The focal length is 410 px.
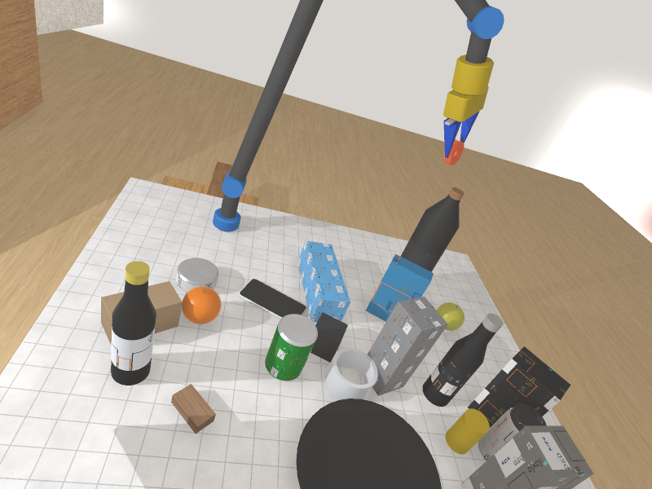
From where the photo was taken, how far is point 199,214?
1082 mm

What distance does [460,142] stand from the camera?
0.943 m

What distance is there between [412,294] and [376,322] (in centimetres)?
11.6

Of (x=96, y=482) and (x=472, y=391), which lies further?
(x=472, y=391)

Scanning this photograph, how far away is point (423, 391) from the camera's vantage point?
2.775ft

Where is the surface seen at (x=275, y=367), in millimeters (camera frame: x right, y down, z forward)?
(-93, 223, 745)

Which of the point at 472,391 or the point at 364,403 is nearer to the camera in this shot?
the point at 364,403

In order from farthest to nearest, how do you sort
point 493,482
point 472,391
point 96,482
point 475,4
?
point 472,391 → point 475,4 → point 493,482 → point 96,482

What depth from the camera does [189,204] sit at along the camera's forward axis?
1.102 metres

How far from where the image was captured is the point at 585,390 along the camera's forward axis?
7.650ft

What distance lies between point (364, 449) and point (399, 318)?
0.231m

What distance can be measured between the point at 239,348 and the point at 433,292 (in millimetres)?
582

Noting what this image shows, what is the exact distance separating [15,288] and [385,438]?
5.629ft

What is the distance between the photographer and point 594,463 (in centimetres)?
193.9

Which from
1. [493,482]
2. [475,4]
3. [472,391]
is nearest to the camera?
[493,482]

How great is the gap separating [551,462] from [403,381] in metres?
0.299

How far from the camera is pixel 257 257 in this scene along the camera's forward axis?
102.0 cm

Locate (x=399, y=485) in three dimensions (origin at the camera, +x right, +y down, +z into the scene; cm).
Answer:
(12.1, 39.5, 67.2)

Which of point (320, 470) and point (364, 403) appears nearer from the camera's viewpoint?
point (320, 470)

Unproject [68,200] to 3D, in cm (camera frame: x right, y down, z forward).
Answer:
(-140.7, -24.2, 223.4)

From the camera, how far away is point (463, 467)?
73.9 cm

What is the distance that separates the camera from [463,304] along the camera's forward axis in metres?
1.137

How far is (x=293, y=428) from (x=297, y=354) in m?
0.123
